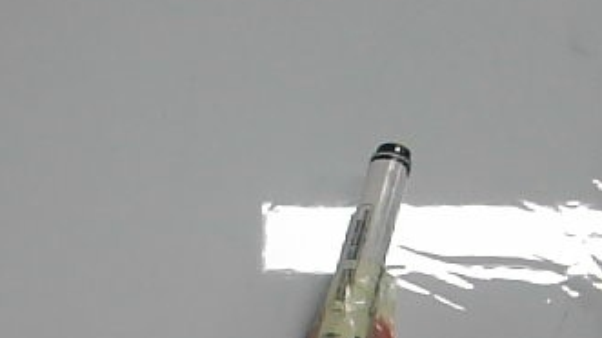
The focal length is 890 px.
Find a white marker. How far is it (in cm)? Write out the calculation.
Pixel: (348, 308)
Opposite edges: (320, 315), (371, 328)
Size in pixels = sqrt((371 - 320)^2 + (328 - 315)^2) = 53 px
Physical size ≈ 1.8 cm
Distance = focal length * physical size / size in pixels = 890 * 1.8 / 53 = 30.2 cm
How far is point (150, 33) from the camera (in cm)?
39.3
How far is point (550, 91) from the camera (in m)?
0.38
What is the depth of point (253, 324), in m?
0.34
